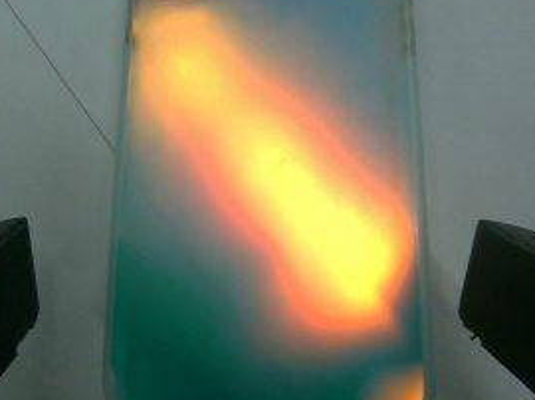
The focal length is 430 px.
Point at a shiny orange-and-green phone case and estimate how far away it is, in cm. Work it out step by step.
Pixel: (268, 212)
Edges: (113, 208), (423, 208)
Size in the image = 423 − 113 = 310 px
Actual size ≈ 7.9 cm
Distance from the camera = focal length × actual size ÷ size in the image = 430 × 7.9 ÷ 310 = 11.0 cm
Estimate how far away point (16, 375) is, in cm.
10.6
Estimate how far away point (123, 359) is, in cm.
10.5
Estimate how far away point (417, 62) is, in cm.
11.6
